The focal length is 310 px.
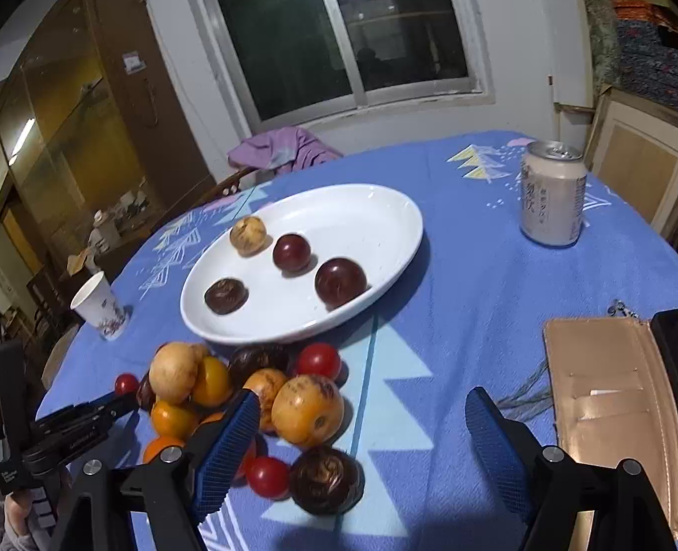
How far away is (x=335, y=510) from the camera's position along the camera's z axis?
0.123 meters

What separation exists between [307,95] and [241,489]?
153.9 centimetres

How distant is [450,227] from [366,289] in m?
0.135

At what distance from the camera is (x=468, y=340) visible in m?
0.195

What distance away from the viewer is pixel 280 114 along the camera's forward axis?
137.9 cm

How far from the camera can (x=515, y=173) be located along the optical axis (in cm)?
36.0

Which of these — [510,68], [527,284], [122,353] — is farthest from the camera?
[510,68]

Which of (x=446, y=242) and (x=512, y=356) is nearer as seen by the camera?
(x=512, y=356)

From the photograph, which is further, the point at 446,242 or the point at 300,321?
the point at 446,242

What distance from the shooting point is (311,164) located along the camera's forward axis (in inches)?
38.94

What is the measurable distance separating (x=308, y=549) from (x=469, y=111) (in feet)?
4.742

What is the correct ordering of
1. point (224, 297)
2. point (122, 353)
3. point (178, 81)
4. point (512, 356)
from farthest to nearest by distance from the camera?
point (178, 81) > point (122, 353) > point (224, 297) > point (512, 356)

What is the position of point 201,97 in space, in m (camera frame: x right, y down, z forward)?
(-0.669, -0.867, 1.187)

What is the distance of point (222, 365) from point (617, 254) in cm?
35.8

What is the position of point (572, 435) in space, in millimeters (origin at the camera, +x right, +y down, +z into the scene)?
(127, 84, 114)

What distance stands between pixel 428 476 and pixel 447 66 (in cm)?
150.8

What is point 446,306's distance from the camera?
226 millimetres

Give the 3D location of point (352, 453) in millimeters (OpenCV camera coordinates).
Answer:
(7, 104, 160)

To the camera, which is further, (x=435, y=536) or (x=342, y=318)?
(x=342, y=318)

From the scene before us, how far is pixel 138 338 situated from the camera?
1.099 ft

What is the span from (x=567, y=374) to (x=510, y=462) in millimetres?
120

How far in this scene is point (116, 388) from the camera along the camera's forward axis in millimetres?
237

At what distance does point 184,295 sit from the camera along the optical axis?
0.960 feet
